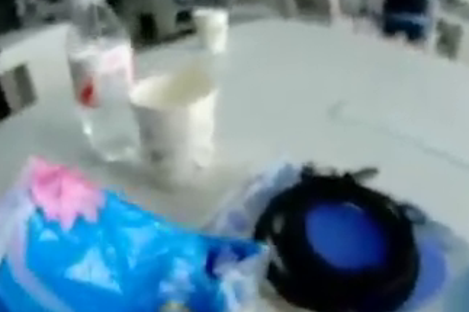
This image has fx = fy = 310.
If a gradient fades the image to black at its top edge, which of the bottle @ (100, 50) or the paper cup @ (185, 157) would be dimmed more? Answer in JSON.
Answer: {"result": "the bottle"}
If a visual-servo error is the paper cup's pixel position minus the bottle @ (100, 50)'s, does the x part of that error point left or right? Answer in JSON.
Answer: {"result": "right"}
In a horizontally flipped copy of this photo, is the bottle @ (100, 50) to the right or left of the paper cup? Answer in JSON.
Answer: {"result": "right"}
